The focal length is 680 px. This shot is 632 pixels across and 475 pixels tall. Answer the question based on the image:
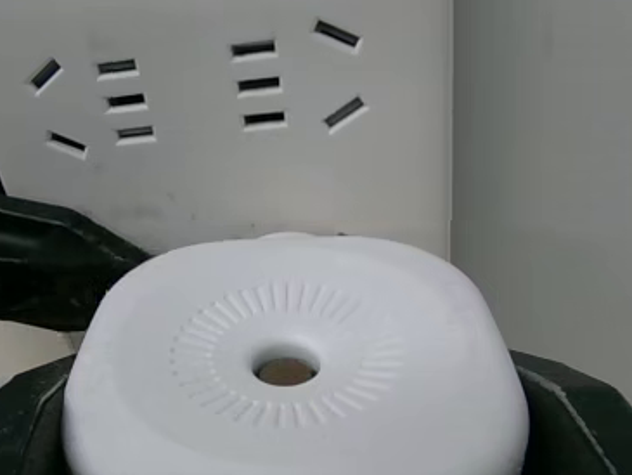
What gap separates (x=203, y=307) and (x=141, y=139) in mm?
38

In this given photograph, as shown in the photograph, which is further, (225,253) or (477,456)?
(225,253)

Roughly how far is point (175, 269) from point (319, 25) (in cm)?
4.3

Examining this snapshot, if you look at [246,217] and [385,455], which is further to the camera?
[246,217]

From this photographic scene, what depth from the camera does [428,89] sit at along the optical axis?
10.9 centimetres

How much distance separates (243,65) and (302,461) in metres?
0.06

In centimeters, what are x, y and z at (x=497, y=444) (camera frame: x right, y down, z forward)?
(1.9, 2.2, 7.3)

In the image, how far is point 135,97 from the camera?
115mm

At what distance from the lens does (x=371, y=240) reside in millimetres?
110

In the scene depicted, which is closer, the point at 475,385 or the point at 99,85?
the point at 475,385

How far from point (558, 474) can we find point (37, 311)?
9.1cm

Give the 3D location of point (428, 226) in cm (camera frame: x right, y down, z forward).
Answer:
(1.9, -0.2, 12.1)

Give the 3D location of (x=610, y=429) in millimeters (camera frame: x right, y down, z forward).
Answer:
(31, 20, 74)

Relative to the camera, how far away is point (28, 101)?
0.12m

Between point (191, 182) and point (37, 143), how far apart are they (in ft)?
0.10

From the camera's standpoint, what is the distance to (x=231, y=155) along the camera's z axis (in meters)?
0.12

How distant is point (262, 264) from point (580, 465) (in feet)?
0.17

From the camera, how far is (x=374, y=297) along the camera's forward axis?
0.311 feet

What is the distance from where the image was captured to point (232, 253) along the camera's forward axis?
105 millimetres

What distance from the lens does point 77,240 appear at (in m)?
0.12

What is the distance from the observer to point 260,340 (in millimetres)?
88
